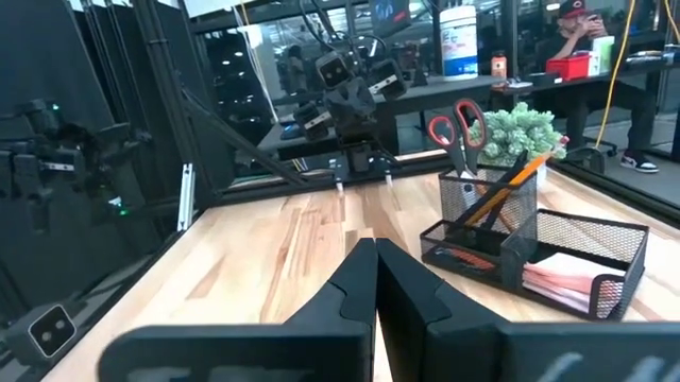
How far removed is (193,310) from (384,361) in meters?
0.247

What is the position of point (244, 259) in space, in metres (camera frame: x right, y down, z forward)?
(-0.153, 0.103, 0.518)

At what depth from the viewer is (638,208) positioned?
46.3 cm

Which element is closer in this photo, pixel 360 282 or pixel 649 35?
pixel 360 282

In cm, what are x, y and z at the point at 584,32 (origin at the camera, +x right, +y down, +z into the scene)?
(178.8, -119.1, 256.0)

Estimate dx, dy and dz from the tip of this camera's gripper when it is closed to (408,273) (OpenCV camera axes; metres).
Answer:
(0.004, 0.000, -0.031)

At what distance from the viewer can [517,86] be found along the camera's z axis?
2177mm

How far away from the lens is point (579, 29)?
8.721ft

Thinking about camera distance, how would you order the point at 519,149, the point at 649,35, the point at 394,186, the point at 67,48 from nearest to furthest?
the point at 519,149 → the point at 394,186 → the point at 67,48 → the point at 649,35

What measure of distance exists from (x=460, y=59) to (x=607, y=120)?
2792 millimetres

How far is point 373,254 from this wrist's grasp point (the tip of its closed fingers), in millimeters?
18

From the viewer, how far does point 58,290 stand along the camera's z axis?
2.067m

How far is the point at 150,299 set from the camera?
45.5 cm

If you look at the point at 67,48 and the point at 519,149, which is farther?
the point at 67,48

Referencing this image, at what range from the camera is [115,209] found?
0.794 meters

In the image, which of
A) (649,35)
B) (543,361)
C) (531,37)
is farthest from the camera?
(531,37)

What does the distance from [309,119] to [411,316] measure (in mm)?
544

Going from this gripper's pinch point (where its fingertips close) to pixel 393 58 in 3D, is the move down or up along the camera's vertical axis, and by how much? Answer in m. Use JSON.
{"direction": "up", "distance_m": 0.237}

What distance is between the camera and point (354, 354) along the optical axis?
3.5 cm

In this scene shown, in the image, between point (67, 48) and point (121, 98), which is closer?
point (67, 48)

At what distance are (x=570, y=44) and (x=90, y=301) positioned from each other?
3.331 m

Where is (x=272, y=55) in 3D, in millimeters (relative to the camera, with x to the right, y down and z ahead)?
(-783, -1430, 3631)

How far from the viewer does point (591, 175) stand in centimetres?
56.6

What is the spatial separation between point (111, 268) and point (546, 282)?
9.159 feet

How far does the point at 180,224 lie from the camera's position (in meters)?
0.679

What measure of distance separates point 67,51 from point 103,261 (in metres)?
1.361

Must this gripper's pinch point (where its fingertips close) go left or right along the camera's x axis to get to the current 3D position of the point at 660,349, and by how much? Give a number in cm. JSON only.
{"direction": "right", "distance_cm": 2.2}
